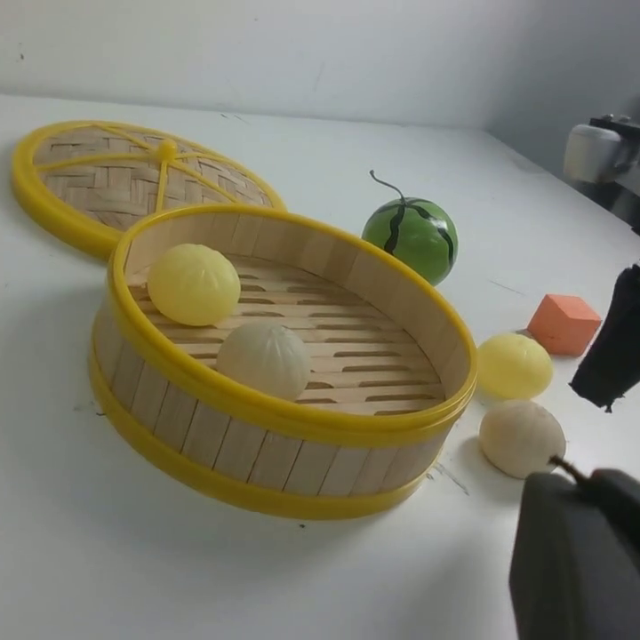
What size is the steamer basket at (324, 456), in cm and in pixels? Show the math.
Actual span ≈ 19.1 cm
Edge pixels: (106, 298), (448, 430)
Span in pixels = sqrt((448 - 106)^2 + (430 - 298)^2) = 367 px
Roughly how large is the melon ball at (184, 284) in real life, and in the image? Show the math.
Actual span ≈ 5.4 cm
Edge pixels: (147, 284), (239, 284)
Span in pixels = 239 - 147 = 92 px
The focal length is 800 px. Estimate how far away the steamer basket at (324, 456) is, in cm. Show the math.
Distance from the camera = focal length * actual span / span in pixels = 800 * 19.1 / 367 = 41.6 cm
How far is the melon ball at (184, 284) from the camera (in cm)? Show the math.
Distance from the camera = focal length * actual span / span in pixels = 800 * 5.4 / 92 = 47.0 cm
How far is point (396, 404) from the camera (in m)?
0.454
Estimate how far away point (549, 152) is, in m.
1.233
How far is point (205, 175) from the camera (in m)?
0.634
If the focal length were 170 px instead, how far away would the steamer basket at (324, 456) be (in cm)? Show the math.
Distance from the camera = focal length * actual span / span in pixels = 170 * 19.1 / 367 = 8.8 cm
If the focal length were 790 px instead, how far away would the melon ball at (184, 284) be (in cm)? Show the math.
Distance from the camera = focal length * actual span / span in pixels = 790 * 5.4 / 92 = 46.4 cm
